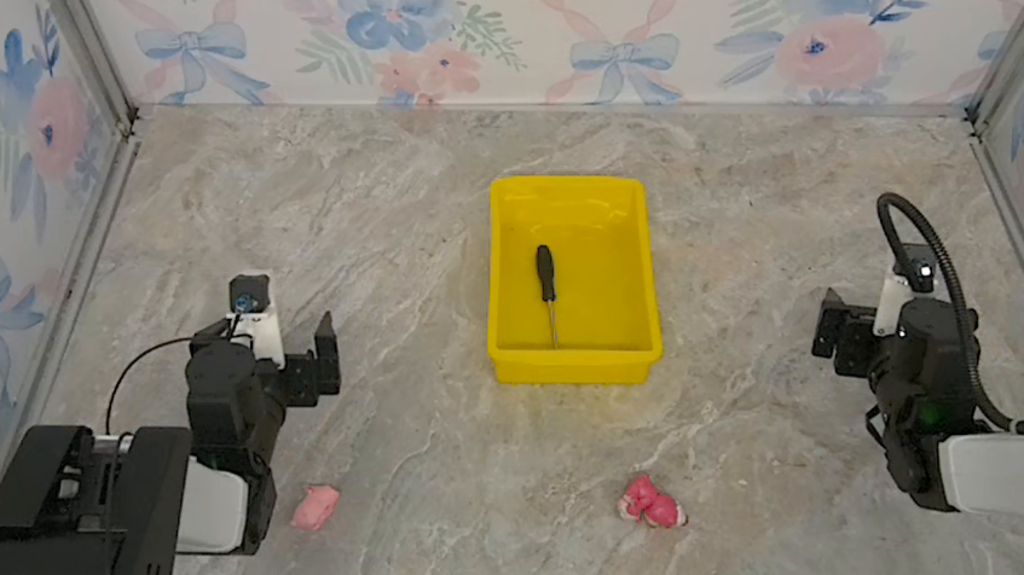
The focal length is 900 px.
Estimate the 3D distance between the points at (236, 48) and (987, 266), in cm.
97.3
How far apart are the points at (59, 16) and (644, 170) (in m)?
0.74
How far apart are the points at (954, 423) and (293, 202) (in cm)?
76.4
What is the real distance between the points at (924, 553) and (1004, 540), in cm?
8.1
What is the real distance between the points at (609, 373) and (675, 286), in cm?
14.7
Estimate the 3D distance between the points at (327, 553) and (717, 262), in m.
0.54
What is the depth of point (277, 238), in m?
1.10
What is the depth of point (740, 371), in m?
0.98
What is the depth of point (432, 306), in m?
1.04
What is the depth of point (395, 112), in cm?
123.4
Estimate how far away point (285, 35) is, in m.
1.17
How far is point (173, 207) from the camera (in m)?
1.12
